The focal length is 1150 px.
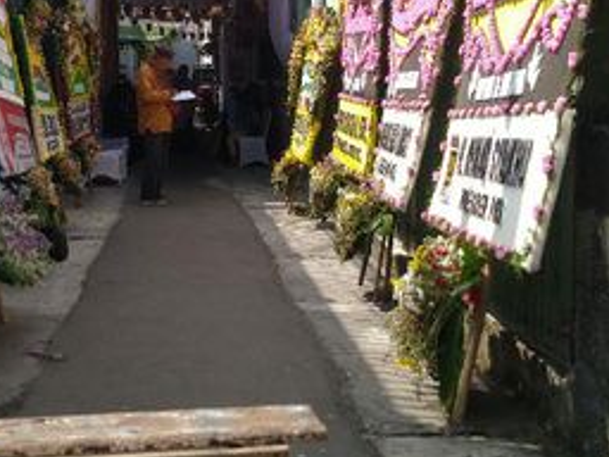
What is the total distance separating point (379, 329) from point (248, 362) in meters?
1.19

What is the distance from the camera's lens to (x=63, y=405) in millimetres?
5597

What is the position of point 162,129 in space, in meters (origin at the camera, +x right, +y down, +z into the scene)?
(-1.79, -1.25, 14.43)

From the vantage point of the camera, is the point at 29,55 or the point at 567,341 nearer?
the point at 567,341

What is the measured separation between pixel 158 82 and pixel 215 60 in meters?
15.3

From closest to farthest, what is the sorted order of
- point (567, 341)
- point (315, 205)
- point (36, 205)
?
point (567, 341) → point (36, 205) → point (315, 205)

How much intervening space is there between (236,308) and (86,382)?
2159 mm

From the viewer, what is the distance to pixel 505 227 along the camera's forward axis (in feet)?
16.0

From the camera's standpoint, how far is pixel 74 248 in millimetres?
10615

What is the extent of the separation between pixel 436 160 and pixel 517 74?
2.46 metres

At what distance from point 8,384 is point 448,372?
2.25m

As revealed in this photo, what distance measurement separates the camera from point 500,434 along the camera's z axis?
5248 mm

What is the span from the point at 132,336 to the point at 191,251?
11.8 feet

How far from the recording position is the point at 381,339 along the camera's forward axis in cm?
713

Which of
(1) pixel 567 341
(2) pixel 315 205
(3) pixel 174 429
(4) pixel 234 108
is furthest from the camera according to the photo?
(4) pixel 234 108

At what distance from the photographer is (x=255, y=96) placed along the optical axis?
20202mm

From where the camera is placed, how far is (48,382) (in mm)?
5990

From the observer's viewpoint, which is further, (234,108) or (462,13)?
(234,108)

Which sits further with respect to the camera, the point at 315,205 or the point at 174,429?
the point at 315,205

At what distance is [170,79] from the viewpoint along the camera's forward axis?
14.8m

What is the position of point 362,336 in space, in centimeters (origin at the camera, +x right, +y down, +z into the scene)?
(36, 67, 720)

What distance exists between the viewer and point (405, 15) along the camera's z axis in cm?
793

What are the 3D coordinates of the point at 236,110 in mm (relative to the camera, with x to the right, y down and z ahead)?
(-1273, -2204, 21441)
